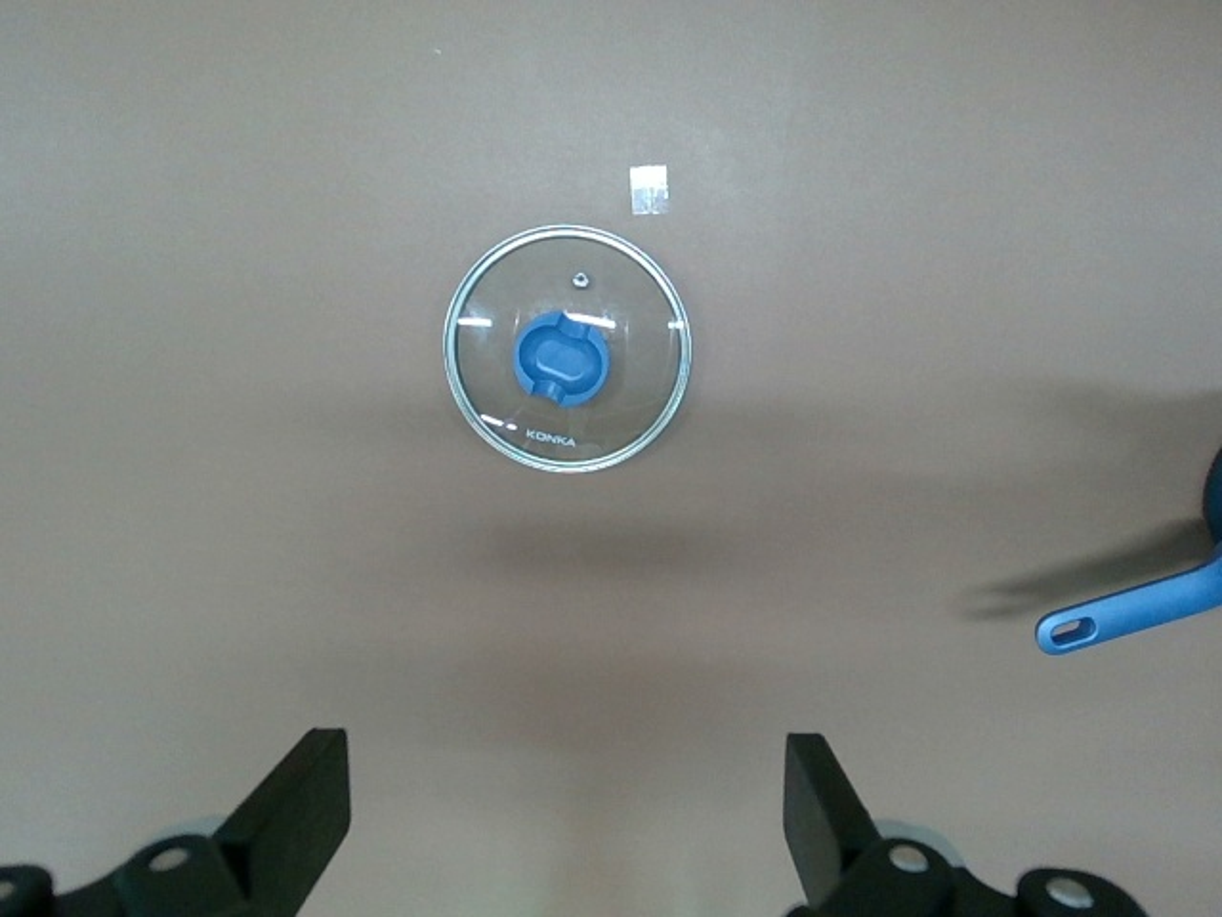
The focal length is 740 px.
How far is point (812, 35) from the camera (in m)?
0.46
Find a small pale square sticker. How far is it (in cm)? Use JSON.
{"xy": [653, 190], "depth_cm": 48.7}
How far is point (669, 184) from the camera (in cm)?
48.6
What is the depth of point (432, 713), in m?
0.59
